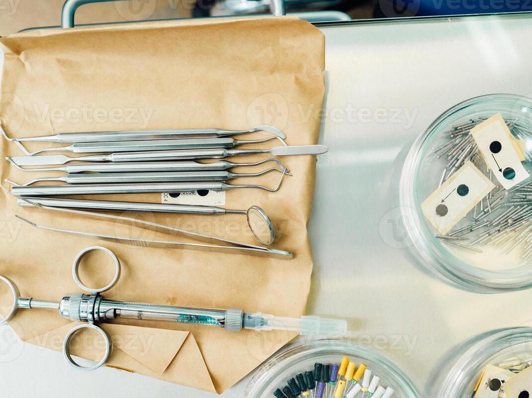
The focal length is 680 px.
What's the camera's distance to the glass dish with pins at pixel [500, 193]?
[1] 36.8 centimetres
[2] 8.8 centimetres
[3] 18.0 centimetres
1

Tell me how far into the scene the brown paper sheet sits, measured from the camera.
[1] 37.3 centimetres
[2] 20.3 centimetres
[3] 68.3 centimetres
1

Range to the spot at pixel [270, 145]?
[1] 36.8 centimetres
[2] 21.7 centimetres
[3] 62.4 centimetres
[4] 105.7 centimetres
1

